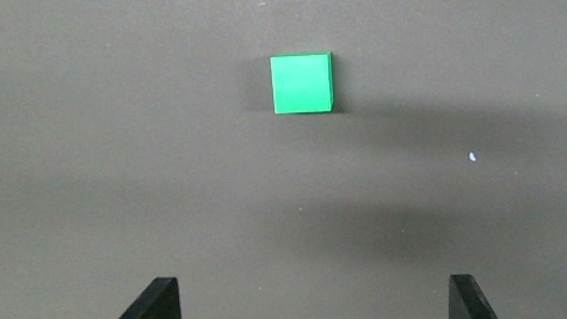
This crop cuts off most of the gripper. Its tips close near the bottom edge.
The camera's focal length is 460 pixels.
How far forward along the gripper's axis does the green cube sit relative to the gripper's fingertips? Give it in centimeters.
12.8

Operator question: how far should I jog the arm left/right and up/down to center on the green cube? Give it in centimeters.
1.6 to the left, then 8.1 up

